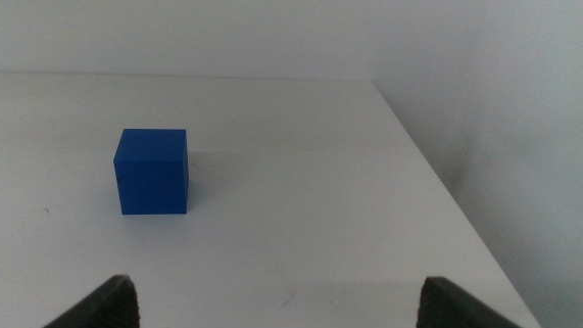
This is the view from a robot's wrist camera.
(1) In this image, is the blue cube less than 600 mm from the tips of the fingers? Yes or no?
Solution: Yes
